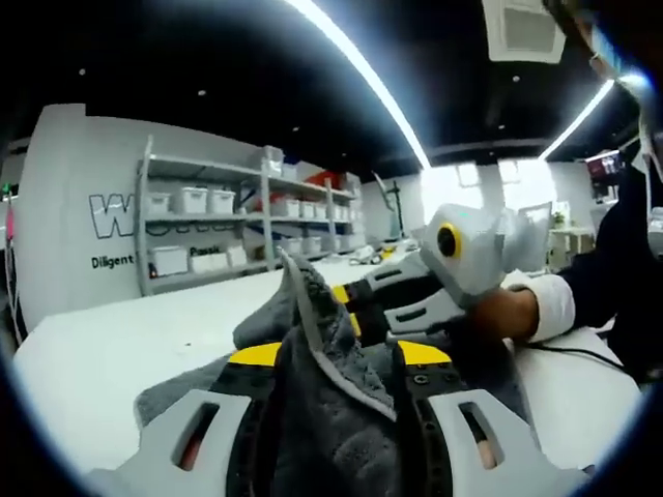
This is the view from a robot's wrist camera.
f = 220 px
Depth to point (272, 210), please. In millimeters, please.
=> 3131 mm
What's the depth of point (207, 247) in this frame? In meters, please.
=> 2.46 m
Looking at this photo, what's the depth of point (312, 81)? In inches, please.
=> 82 in
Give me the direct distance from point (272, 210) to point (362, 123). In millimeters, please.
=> 2078 mm
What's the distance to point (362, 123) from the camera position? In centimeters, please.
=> 329 cm
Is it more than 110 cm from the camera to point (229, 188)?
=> Yes
